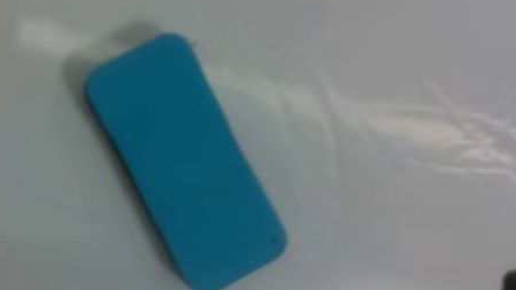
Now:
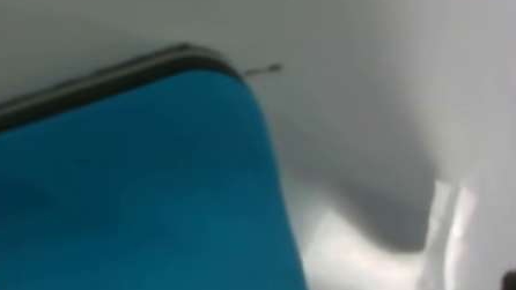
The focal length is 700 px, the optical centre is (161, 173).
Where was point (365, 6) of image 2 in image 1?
[198, 39]
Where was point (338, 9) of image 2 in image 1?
[189, 42]
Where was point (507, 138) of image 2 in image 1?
[270, 81]
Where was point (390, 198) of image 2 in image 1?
[232, 113]
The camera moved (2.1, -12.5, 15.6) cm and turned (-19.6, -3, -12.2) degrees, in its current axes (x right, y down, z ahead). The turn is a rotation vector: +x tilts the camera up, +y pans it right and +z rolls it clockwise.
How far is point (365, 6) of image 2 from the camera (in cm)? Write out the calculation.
Match in image 1: (198, 39)
Lens distortion: small
Without the rotation = (198, 39) rotated by (19.6, 3, 12.2) degrees = (302, -220)
Disparity in y = -220 - 6 = -226 px
Pixels from centre = -220 - 173 = -393 px
Depth = (focal length * move down - pixels from centre * move ahead) / disparity = (700 * (-12.5) - (-393) * 15.6) / (-226) = (-8750 - (-6130.8)) / (-226) = -2619.2 / (-226) = 11.6 cm
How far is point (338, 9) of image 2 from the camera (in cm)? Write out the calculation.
Match in image 1: (189, 42)
Lens distortion: small
Without the rotation = (189, 42) rotated by (19.6, 3, 12.2) degrees = (291, -219)
Disparity in y = -219 - 9 = -228 px
Pixels from centre = -219 - 173 = -392 px
Depth = (focal length * move down - pixels from centre * move ahead) / disparity = (700 * (-12.5) - (-392) * 15.6) / (-228) = (-8750 - (-6115.2)) / (-228) = -2634.8 / (-228) = 11.6 cm
